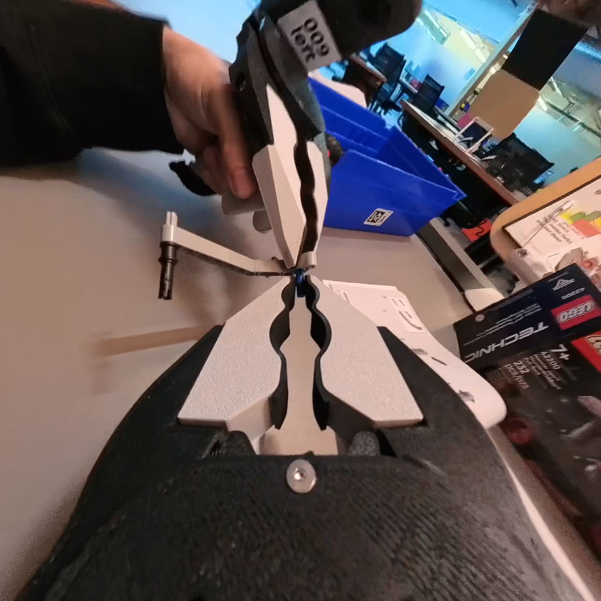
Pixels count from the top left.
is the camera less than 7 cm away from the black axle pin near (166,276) nope
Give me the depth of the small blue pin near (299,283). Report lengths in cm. 13.5 cm
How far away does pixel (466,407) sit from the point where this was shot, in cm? 6.7 cm
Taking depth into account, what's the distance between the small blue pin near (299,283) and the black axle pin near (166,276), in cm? 6.3 cm
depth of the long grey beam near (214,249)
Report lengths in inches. 5.0 in
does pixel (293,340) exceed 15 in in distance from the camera nope
